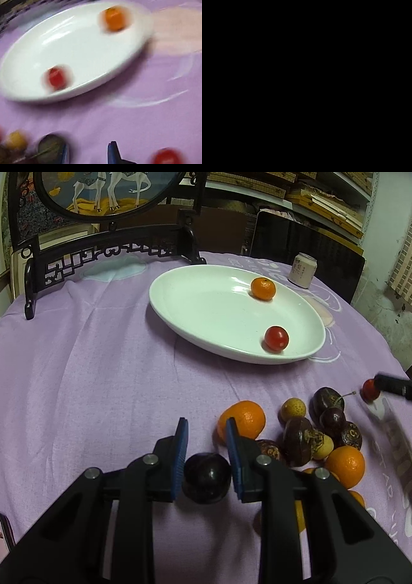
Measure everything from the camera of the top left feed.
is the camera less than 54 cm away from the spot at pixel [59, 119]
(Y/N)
Y

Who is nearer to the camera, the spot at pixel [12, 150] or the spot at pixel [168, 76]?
the spot at pixel [12, 150]

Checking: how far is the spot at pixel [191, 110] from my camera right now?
17.4 cm

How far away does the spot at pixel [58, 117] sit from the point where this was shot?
22.1 cm

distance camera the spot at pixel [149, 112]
18.9 cm

